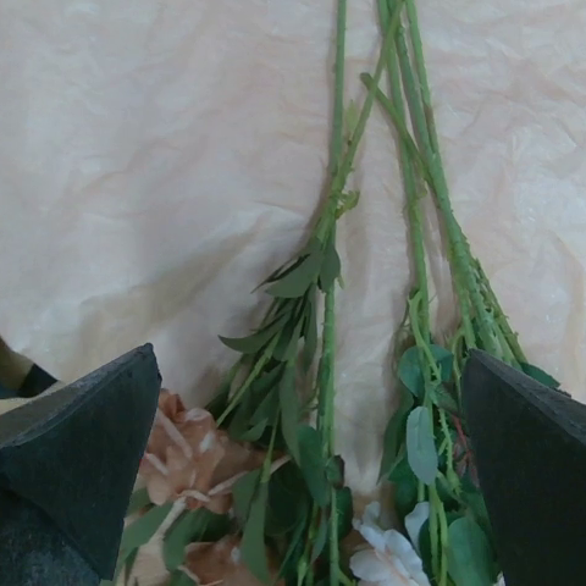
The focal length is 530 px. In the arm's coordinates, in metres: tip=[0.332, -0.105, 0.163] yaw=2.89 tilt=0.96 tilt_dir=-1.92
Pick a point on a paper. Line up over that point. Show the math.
Paper: at (79, 141)
Where the gripper would land: (279, 345)
Offset right in the image ≈ -0.103 m
Offset up in the image ≈ 0.105 m
Image right, in the arm's axes = (cos(yaw), sin(yaw)) = (cos(2.89), sin(2.89)) = (-0.969, 0.249)
Image up, in the arm's axes = (-sin(yaw), cos(yaw)) = (-0.249, -0.969)
Move = offset right · image right + offset up · image up = -0.103 · (-0.969, 0.249) + 0.105 · (-0.249, -0.969) = (0.074, -0.127) m
New position = tip + move = (0.332, -0.105) + (0.074, -0.127) = (0.406, -0.232) m
Distance to move = √(0.074² + (-0.127)²) = 0.147 m
Lined up before moving (within 0.02 m)? 0.147 ≥ 0.02, so no
